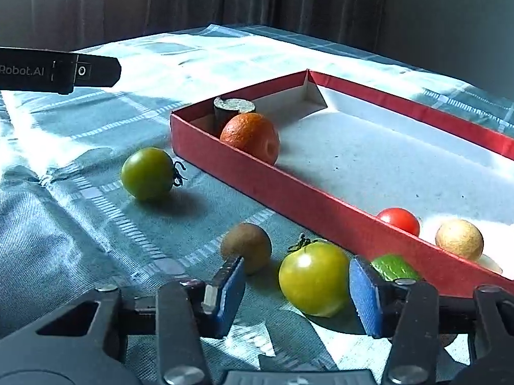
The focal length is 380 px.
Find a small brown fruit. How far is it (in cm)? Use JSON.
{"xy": [248, 241], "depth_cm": 18.8}
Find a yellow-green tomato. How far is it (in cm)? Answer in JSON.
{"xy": [314, 275], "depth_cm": 16.3}
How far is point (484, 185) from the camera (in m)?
0.296
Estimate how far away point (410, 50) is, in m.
1.280
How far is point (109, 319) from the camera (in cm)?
7.0
